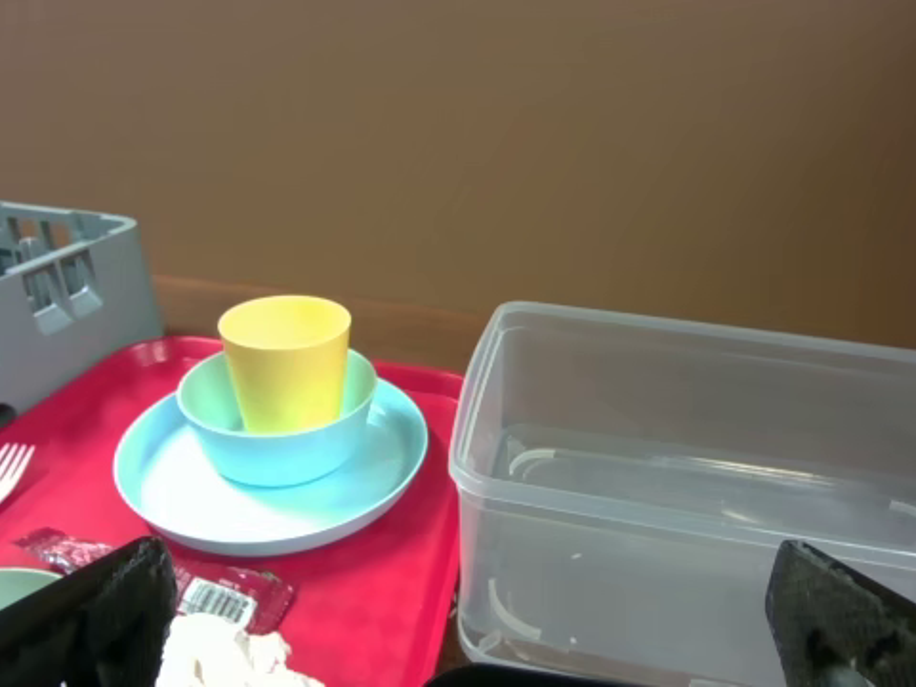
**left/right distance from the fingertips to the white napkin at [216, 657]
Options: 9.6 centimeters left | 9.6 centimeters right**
9.6 centimeters left

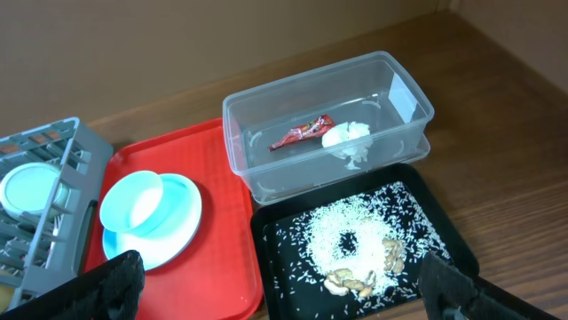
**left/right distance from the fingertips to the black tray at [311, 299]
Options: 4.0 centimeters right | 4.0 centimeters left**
4.0 centimeters right

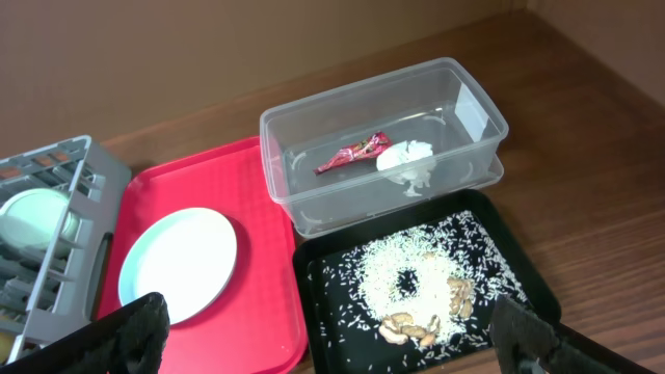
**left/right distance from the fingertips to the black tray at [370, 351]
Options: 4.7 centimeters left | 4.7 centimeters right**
4.7 centimeters right

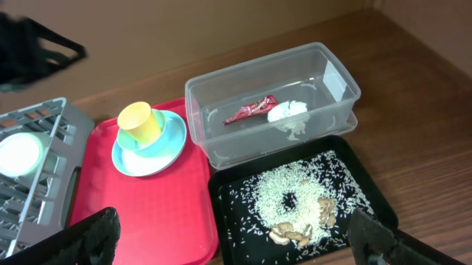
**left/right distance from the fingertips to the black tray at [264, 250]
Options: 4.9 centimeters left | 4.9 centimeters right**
4.9 centimeters right

